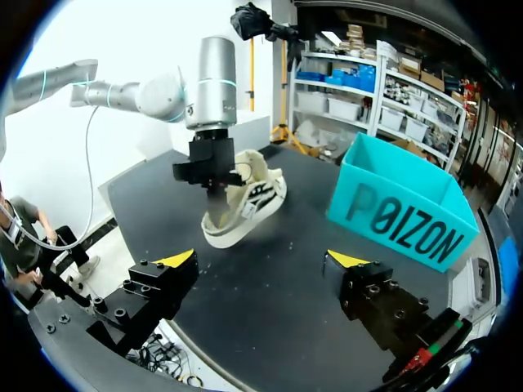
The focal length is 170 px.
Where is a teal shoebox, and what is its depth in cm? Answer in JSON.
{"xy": [396, 199], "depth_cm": 26.0}
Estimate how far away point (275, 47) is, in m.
1.706
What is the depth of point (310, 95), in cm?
198.1
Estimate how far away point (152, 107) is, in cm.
25.1
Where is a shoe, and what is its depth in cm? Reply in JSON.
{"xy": [253, 202], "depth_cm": 35.6}
